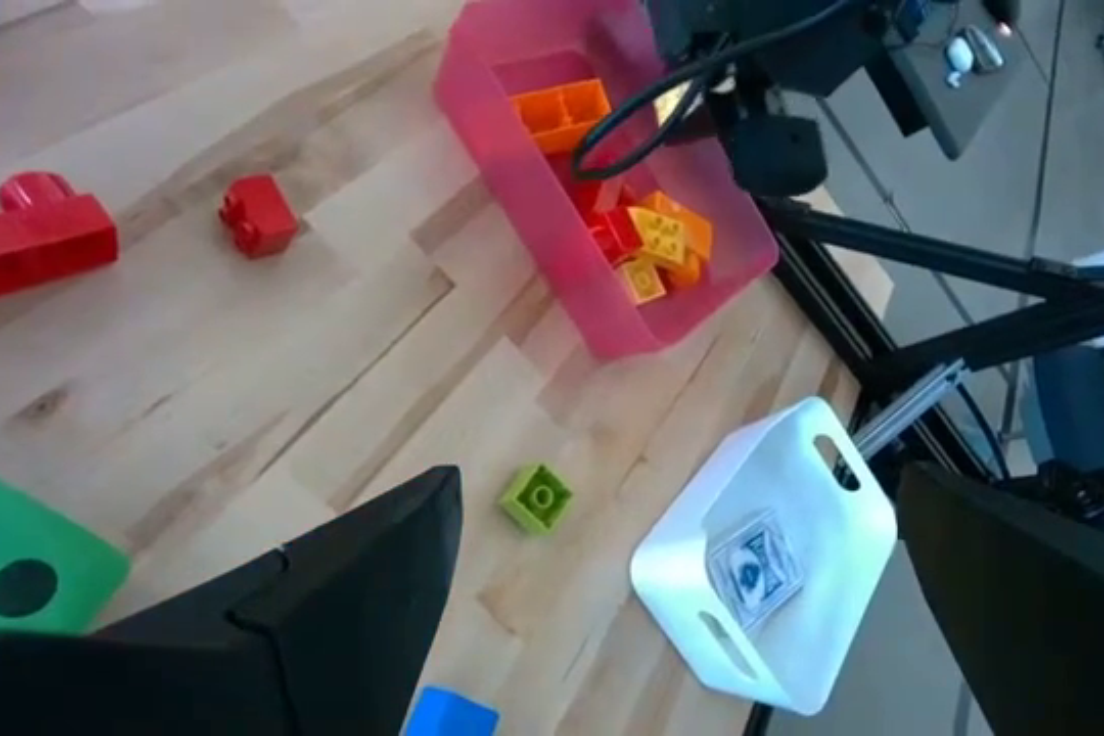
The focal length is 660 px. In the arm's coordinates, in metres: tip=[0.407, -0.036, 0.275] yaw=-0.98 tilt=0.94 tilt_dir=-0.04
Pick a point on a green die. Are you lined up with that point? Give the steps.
Green die: at (15, 583)
Spot straight below the gripper: (280, 577)
Error right in the picture ≈ -0.092 m
Error up in the picture ≈ -0.009 m
Picture right, in the arm's axes = (cos(yaw), sin(yaw)) = (cos(-0.98), sin(-0.98)) = (0.557, -0.830)
Picture up, in the arm's axes = (-sin(yaw), cos(yaw)) = (0.830, 0.557)
Move = error right * picture right + error up * picture up = -0.092 * (0.557, -0.830) + (-0.009) * (0.830, 0.557) = (-0.059, 0.071) m
New position = tip + move = (0.407, -0.036) + (-0.059, 0.071) = (0.348, 0.035) m
Length of the move = sqrt((-0.059)^2 + 0.071^2) = 0.092 m
Lined up (within 0.02 m)? 0.092 >= 0.02, so no
